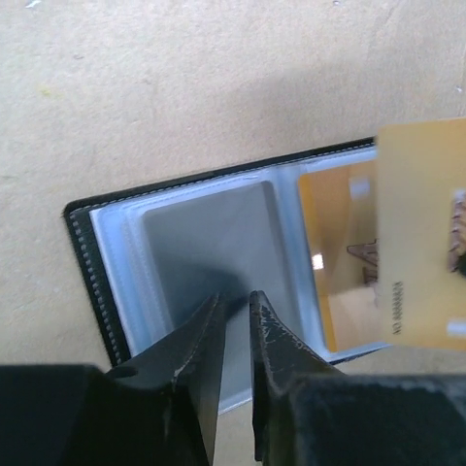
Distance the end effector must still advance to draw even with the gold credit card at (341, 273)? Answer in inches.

0.8

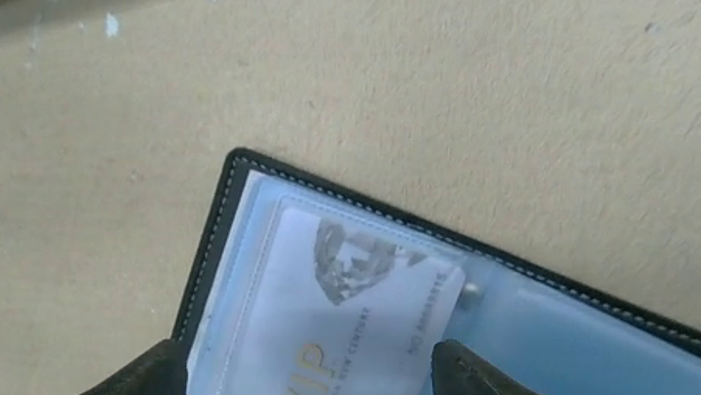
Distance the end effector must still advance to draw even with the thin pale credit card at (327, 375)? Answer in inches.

0.6

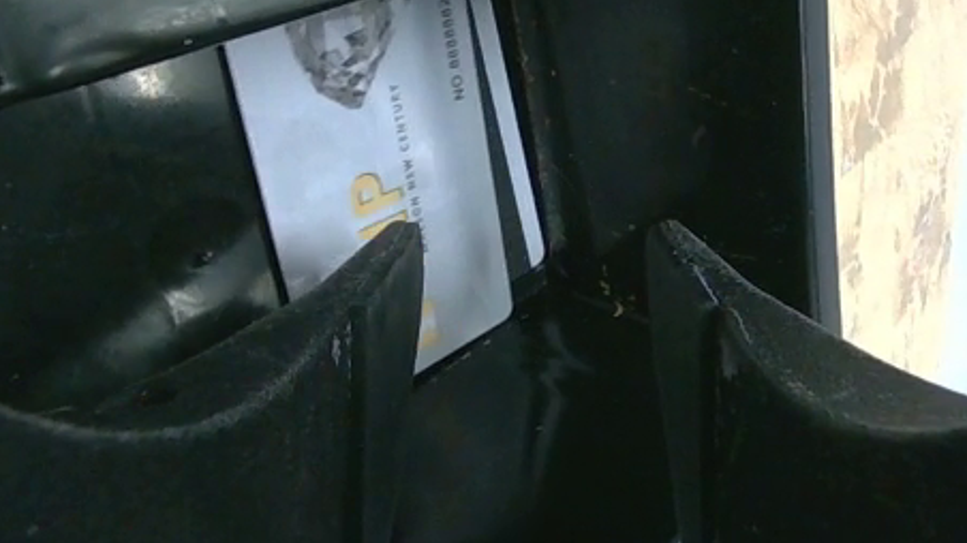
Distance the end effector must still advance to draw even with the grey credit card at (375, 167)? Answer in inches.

0.9

